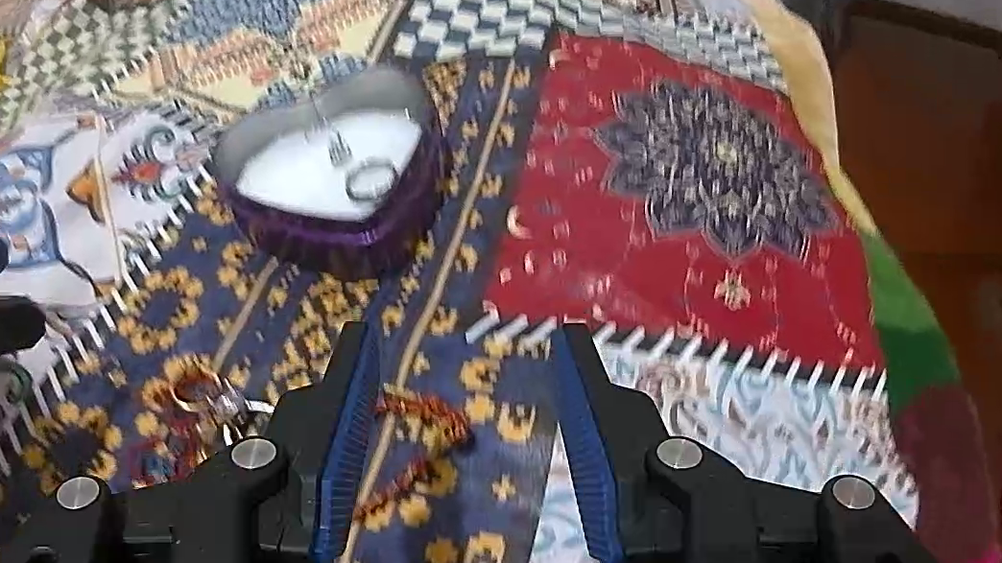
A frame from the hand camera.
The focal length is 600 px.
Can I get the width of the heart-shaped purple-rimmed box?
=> 3.6 inches
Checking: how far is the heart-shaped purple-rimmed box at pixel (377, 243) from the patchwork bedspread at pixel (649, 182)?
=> 4.5 inches
